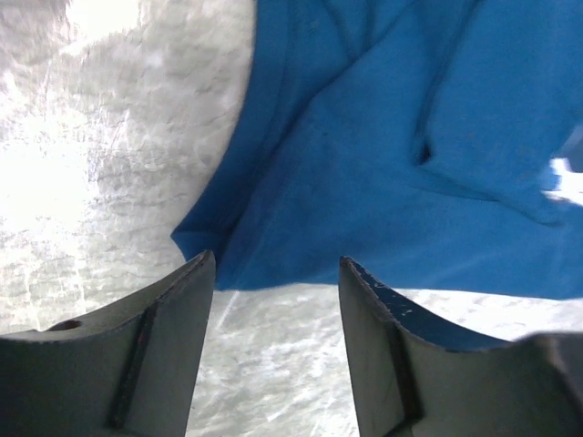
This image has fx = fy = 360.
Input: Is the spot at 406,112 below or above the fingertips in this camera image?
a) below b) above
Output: b
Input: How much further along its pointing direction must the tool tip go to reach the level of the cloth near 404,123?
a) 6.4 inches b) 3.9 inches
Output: b
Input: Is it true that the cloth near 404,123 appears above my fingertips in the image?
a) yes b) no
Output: a
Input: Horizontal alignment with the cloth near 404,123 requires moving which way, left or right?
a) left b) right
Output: b
